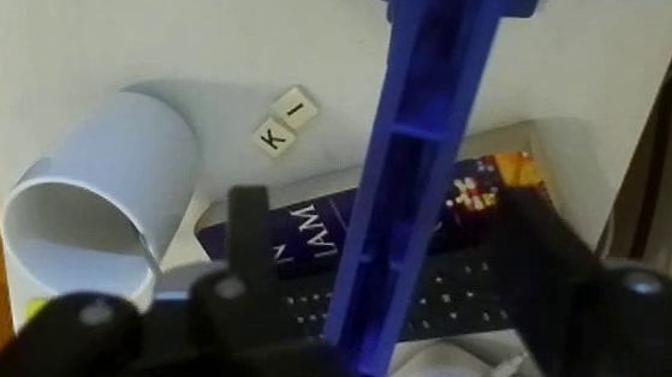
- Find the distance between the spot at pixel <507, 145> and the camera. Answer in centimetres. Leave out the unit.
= 43.8
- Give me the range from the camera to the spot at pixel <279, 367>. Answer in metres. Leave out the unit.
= 0.101
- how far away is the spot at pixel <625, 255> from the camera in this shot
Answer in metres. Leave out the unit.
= 0.522
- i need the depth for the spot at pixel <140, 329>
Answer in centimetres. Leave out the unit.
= 12.0
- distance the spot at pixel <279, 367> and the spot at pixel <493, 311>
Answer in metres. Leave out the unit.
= 0.371
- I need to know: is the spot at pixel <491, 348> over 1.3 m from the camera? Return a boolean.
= false
